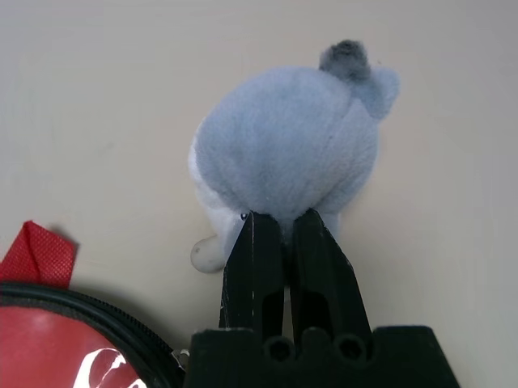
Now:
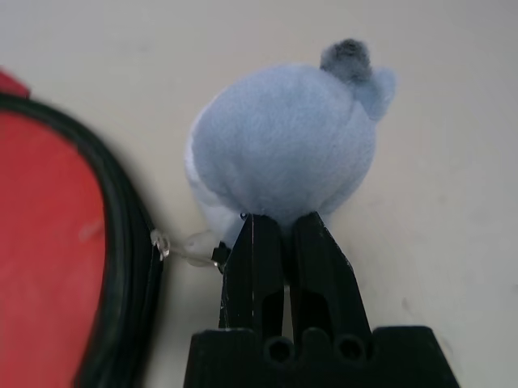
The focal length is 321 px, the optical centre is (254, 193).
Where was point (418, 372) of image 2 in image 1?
on the gripper
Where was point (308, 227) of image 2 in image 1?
on the gripper
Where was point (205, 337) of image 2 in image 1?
on the gripper
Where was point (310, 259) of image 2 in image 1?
on the gripper
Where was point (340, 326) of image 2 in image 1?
on the gripper
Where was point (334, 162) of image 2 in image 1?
moved
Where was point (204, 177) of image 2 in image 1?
moved
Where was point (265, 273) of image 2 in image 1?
on the gripper
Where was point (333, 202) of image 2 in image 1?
moved
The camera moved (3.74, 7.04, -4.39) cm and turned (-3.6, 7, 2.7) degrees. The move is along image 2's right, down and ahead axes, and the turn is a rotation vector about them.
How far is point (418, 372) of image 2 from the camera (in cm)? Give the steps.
Match in image 1: it moves with the camera, so can't triangulate
Depth by eye ≈ 5.7 cm
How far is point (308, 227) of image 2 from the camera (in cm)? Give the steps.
Match in image 1: it moves with the camera, so can't triangulate
Depth by eye ≈ 10.4 cm
